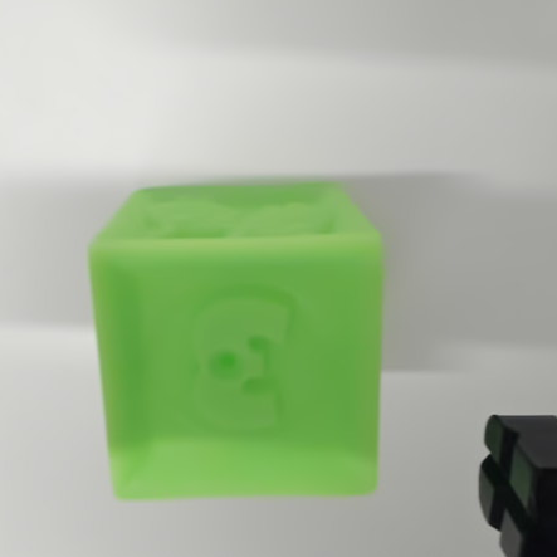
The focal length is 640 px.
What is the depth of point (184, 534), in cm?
19.0
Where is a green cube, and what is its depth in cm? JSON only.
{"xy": [238, 293], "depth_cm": 11.6}
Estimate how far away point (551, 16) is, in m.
0.150
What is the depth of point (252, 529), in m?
0.189
